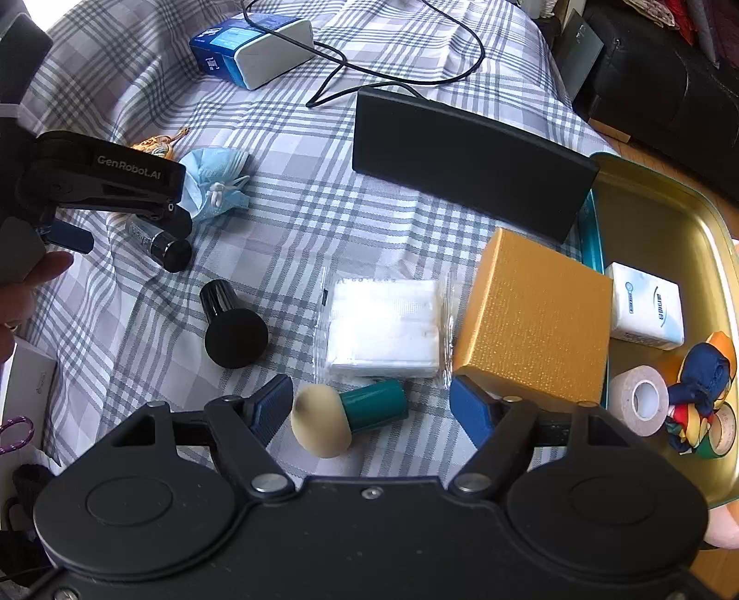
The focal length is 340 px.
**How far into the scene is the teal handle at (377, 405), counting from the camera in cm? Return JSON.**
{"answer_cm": 16.7}

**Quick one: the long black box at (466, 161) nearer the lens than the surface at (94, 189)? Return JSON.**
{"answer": false}

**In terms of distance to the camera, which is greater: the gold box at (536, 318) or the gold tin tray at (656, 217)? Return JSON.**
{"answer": "gold tin tray"}

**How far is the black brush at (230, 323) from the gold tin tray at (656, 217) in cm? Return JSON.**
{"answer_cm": 38.5}

